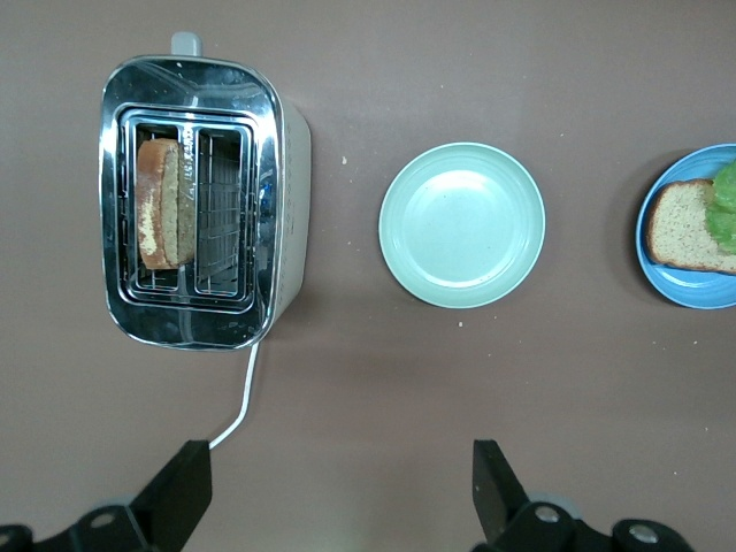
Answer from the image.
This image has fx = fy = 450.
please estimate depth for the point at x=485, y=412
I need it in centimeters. about 60.6cm
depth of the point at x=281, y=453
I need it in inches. about 24.4in
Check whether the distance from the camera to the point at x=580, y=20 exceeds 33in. no
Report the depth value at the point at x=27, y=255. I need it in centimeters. about 56.7cm
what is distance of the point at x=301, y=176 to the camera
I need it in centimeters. about 46.8cm
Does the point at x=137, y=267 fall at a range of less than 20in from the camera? yes
